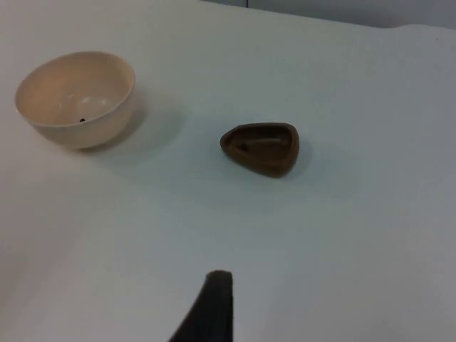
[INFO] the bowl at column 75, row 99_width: 140 mm.
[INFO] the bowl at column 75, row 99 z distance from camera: 603 mm.
